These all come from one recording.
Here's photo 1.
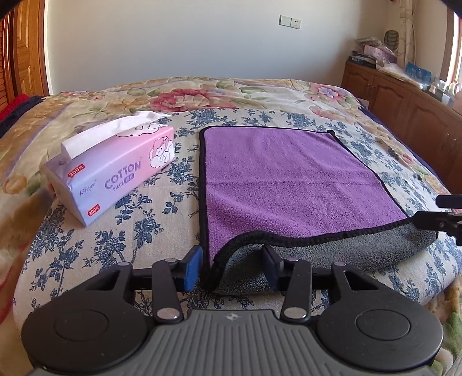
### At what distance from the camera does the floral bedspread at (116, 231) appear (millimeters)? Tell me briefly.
Around 185 millimeters.

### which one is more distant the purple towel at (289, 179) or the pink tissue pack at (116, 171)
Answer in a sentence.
That's the purple towel.

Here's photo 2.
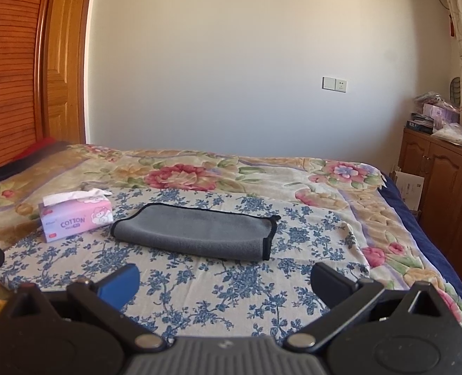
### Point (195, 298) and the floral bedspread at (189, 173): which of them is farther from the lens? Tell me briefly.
Looks like the floral bedspread at (189, 173).

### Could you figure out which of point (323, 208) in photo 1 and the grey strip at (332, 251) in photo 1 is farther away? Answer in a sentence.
Point (323, 208) in photo 1 is more distant.

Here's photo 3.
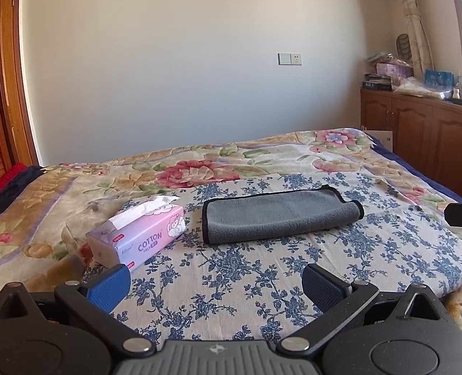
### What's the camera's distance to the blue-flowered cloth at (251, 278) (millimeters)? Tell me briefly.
About 344 millimeters from the camera.

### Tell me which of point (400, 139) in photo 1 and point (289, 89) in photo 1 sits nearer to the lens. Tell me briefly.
Should be point (289, 89) in photo 1.

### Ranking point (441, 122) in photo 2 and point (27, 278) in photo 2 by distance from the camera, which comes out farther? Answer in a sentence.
It would be point (441, 122) in photo 2.

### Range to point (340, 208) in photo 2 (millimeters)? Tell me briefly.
Maybe 679 millimeters.

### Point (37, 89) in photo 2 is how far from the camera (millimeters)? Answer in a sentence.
It's 827 millimeters away.

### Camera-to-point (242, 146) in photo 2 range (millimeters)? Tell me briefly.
Looks like 1779 millimeters.

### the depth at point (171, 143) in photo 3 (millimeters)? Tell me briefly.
Estimated at 1757 millimeters.

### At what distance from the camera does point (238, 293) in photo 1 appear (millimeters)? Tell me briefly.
Somewhere near 139 millimeters.

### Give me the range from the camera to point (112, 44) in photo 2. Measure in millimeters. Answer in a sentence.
Point (112, 44) in photo 2 sits about 1634 millimeters away.

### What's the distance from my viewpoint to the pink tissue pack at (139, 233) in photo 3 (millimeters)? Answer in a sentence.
That's 373 millimeters.

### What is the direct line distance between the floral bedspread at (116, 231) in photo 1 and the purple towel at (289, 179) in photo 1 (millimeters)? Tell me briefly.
Roughly 210 millimeters in a straight line.

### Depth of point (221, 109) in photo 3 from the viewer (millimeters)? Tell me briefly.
Depth: 1721 millimeters.

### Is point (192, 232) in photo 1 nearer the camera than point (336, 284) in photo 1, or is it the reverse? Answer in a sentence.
Point (336, 284) in photo 1 is closer.

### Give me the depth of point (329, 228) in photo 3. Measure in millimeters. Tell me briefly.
Approximately 447 millimeters.

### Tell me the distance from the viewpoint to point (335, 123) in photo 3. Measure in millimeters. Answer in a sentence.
That's 1844 millimeters.

